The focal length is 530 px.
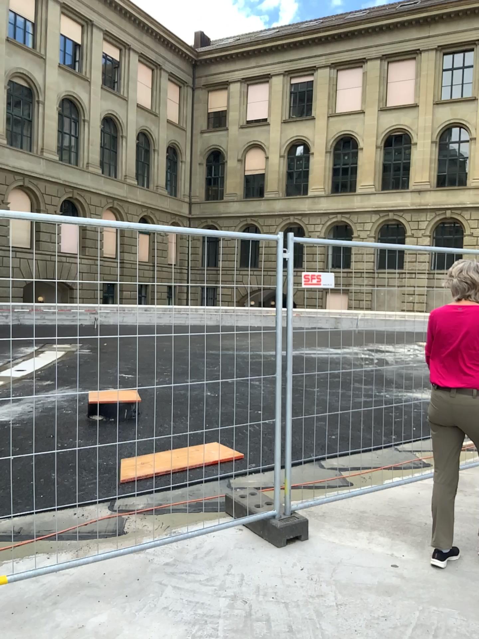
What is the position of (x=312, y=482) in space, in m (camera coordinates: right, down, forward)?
(0.60, 1.37, 4.45)

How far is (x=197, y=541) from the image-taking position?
337 centimetres

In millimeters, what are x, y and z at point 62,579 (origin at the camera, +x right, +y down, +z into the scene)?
(-971, 1425, 2900)

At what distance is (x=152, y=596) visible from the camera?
2.76 metres

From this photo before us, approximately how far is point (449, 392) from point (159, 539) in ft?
6.55

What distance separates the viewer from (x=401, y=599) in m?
2.76

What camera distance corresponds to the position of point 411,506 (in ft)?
12.9

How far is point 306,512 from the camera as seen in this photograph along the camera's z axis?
3857 millimetres

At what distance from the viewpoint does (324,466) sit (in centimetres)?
478

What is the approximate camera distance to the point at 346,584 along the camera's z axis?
9.51 feet

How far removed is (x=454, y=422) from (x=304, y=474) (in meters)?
1.84

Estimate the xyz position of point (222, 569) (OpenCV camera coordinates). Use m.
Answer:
(-0.11, 1.44, 3.05)

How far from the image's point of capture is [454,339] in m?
3.08

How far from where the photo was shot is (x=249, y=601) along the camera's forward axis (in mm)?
2738
